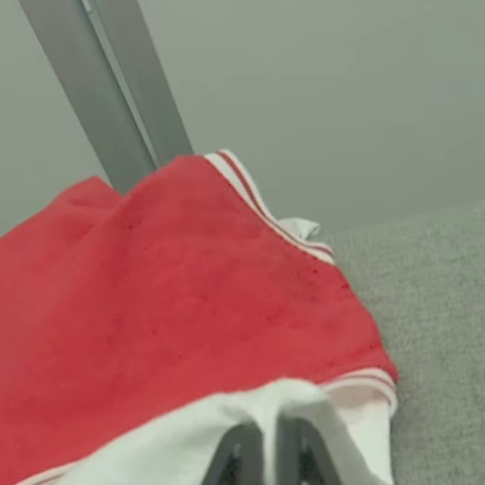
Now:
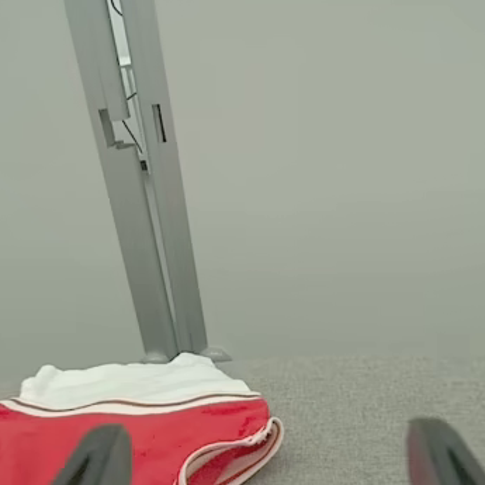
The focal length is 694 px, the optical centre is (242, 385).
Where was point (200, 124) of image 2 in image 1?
out of view
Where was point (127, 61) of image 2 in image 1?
out of view
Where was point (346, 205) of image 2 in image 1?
out of view
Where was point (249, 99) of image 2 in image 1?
out of view
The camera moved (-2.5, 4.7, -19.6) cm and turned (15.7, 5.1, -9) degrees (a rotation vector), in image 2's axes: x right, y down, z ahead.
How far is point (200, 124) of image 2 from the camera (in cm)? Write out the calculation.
In image 1: out of view, so can't triangulate
Estimated depth ≈ 66.8 cm
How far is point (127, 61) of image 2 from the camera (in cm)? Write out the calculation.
In image 1: out of view, so can't triangulate
Estimated depth ≈ 64.8 cm
